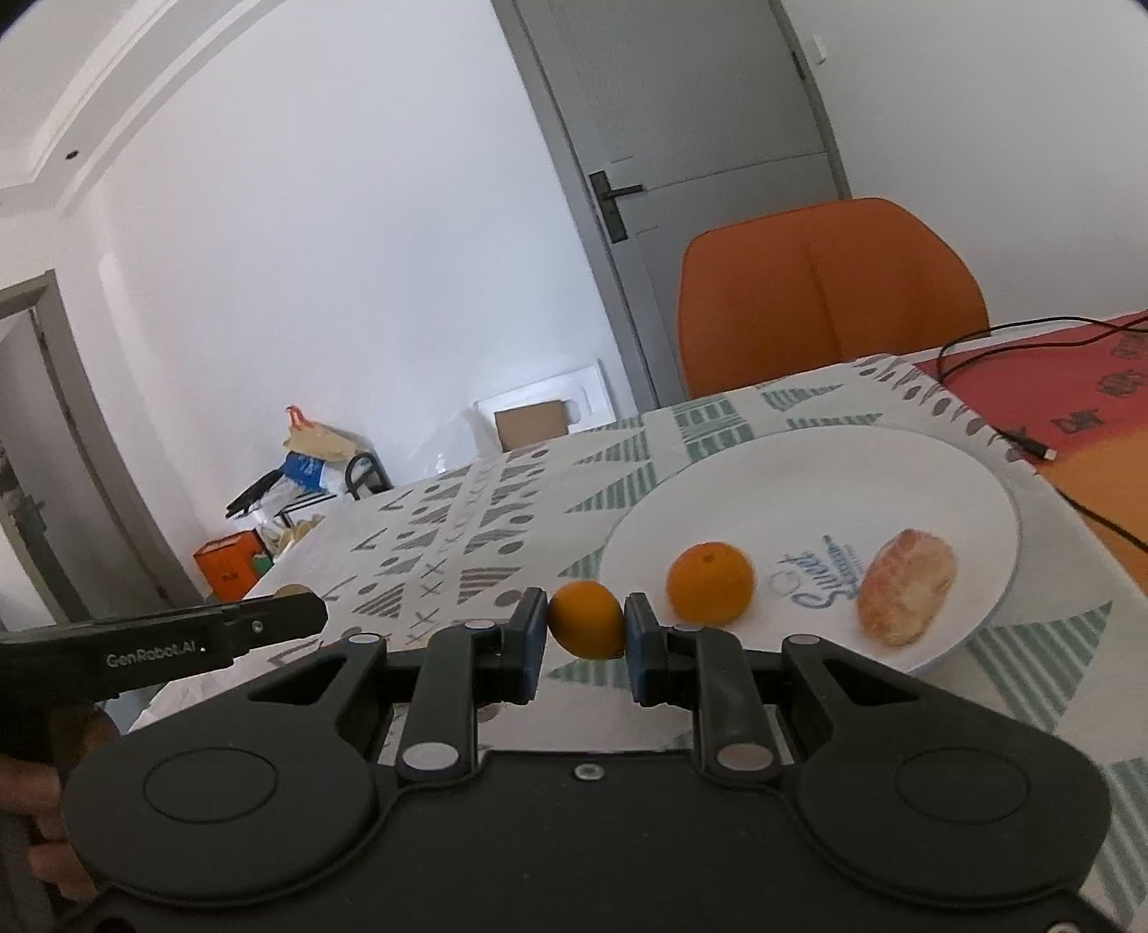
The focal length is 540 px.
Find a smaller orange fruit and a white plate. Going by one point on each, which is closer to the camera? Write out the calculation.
Smaller orange fruit: pixel (711, 578), depth: about 23.5 cm
White plate: pixel (803, 497), depth: about 30.0 cm
Comparison: 23.5 < 30.0
Closer to the camera: smaller orange fruit
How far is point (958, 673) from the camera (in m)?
0.17
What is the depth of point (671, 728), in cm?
20.7
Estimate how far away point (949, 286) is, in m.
0.61
